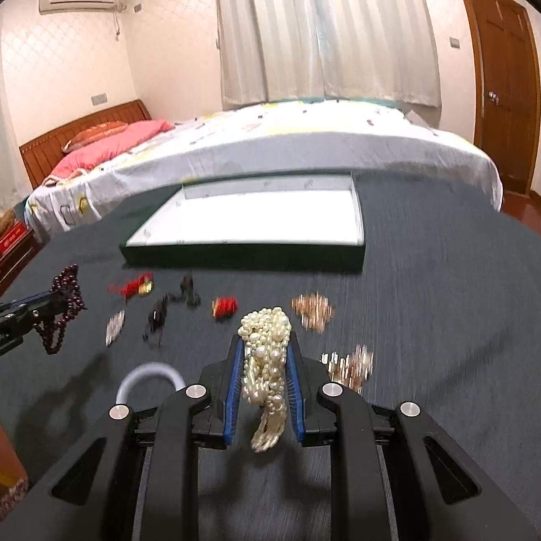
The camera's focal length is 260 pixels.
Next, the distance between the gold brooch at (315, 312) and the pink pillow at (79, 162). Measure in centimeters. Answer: 144.5 cm
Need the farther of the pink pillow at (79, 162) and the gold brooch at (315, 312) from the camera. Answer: the pink pillow
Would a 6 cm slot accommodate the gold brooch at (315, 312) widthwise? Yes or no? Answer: yes
